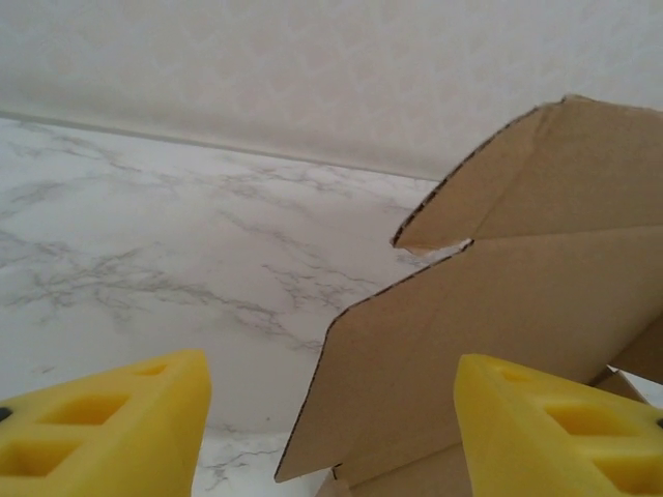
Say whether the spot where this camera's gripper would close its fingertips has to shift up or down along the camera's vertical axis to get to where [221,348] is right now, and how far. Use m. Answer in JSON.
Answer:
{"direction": "down", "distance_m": 0.047}

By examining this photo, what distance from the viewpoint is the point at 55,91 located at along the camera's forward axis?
0.428 m

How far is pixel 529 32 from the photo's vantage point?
1.649 feet

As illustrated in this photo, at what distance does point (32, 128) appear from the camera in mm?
401

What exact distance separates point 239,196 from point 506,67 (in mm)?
390

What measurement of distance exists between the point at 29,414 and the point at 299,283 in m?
0.314

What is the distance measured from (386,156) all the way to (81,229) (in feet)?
1.353

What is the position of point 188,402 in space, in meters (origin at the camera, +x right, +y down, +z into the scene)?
(-0.029, 0.032, 0.082)

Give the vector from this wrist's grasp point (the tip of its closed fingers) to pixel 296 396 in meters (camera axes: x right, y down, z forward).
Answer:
(-0.025, 0.080, 0.202)

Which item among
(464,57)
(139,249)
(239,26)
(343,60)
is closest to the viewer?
(139,249)

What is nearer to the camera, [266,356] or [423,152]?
[266,356]

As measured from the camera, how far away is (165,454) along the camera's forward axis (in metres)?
0.073

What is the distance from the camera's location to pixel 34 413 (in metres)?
0.064

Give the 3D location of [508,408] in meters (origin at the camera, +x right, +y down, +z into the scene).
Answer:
(0.030, 0.028, 0.069)

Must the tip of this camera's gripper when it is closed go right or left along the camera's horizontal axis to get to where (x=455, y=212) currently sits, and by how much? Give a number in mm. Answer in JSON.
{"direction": "right", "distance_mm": 36}

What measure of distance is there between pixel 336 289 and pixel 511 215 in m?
0.263

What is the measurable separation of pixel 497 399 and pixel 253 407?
0.782ft

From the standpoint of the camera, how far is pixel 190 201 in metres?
0.404

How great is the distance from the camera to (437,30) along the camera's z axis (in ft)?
1.554

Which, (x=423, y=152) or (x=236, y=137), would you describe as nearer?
(x=236, y=137)

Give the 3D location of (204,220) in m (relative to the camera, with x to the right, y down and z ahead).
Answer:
(-0.122, -0.026, 0.393)

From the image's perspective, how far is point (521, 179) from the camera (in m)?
0.121

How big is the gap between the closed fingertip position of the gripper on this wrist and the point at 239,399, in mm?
210

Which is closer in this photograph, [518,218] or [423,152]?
[518,218]

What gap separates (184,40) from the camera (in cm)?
42.0

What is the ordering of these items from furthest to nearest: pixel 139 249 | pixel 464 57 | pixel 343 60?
pixel 464 57 > pixel 343 60 > pixel 139 249

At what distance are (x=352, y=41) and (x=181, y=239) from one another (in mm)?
294
